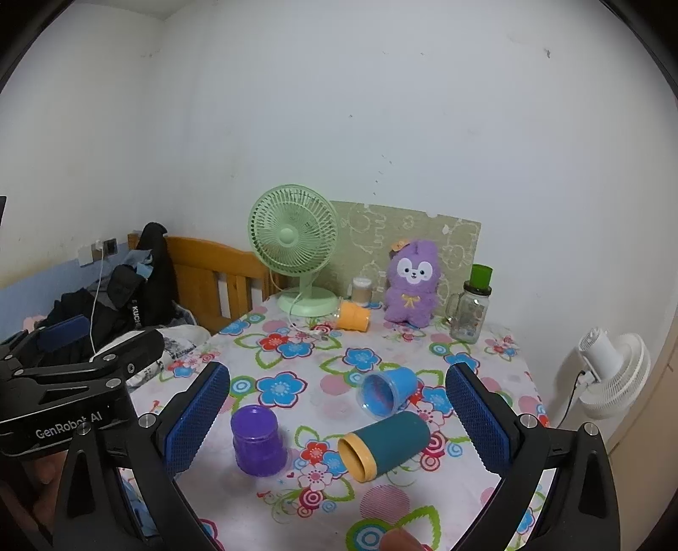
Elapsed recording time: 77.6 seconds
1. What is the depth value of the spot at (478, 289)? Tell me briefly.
Around 0.531 m.
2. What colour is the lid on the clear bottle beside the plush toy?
Green
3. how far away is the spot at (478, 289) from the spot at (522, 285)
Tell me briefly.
Estimated: 0.222 m.
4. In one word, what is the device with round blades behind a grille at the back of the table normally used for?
Cooling
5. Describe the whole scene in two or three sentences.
A table with a floral cloth stands against a pale wall, holding several cups or containers, a fan, a plush toy and a clear bottle. A wooden headboard and a pile of dark fabric are on the left, and a second white fan is on the right. Black gripper jaws reach into the view from the bottom.
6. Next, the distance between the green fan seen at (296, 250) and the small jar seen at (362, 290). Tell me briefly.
Roughly 0.236 m in a straight line.
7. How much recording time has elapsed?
The elapsed recording time is 77.6 seconds.
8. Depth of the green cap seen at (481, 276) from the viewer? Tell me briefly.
It's roughly 0.526 m from the lens.
